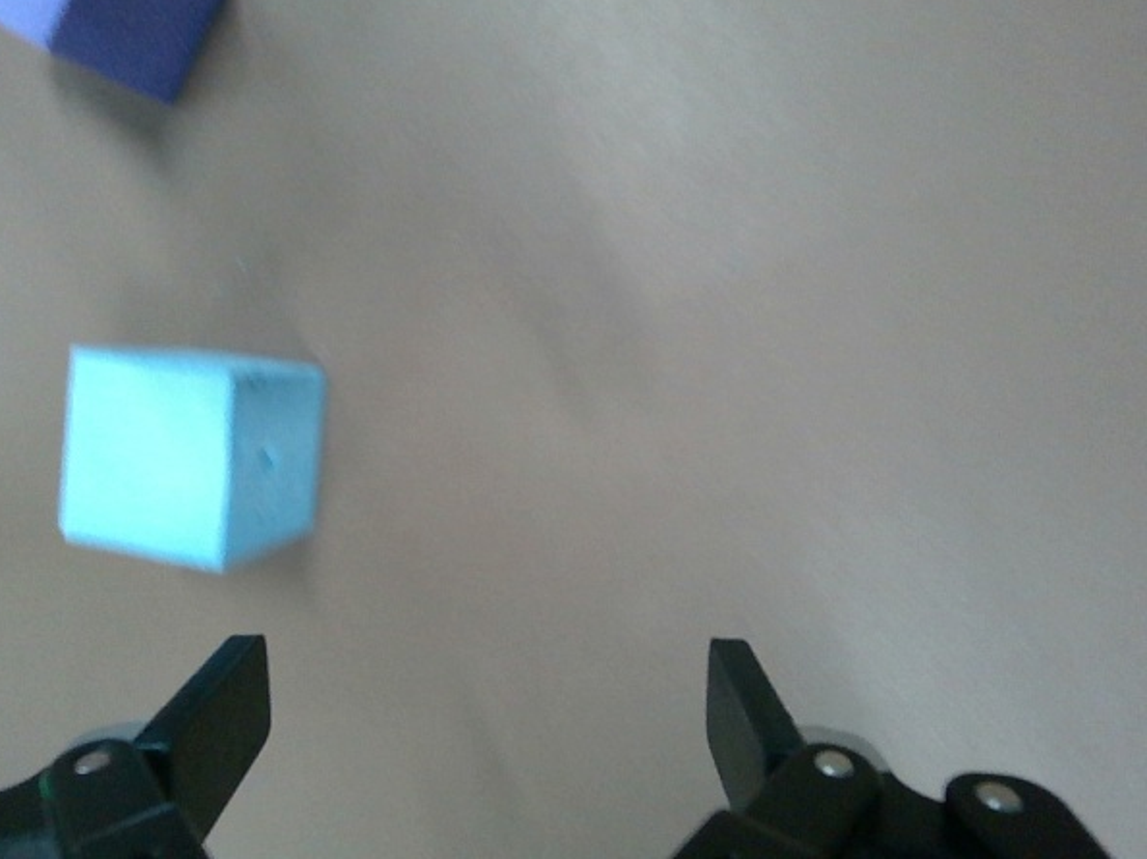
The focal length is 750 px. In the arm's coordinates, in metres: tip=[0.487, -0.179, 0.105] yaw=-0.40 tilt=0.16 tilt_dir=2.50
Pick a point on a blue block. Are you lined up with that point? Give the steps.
Blue block: pixel (192, 444)
Where the gripper would land: (555, 557)
Gap right in the image ~ -0.104 m
Gap up in the image ~ 0.048 m
Image right, in the arm's axes = (cos(yaw), sin(yaw)) = (cos(-0.40), sin(-0.40)) = (0.921, -0.389)
Image up, in the arm's axes = (-sin(yaw), cos(yaw)) = (0.389, 0.921)
Move = gap right * image right + gap up * image up = -0.104 * (0.921, -0.389) + 0.048 * (0.389, 0.921) = (-0.077, 0.085) m
Target = tip + move = (0.487, -0.179) + (-0.077, 0.085) = (0.410, -0.094) m
Length of the move = sqrt((-0.077)**2 + 0.085**2) = 0.115 m
Lined up (within 0.02 m)? 0.115 >= 0.02, so no
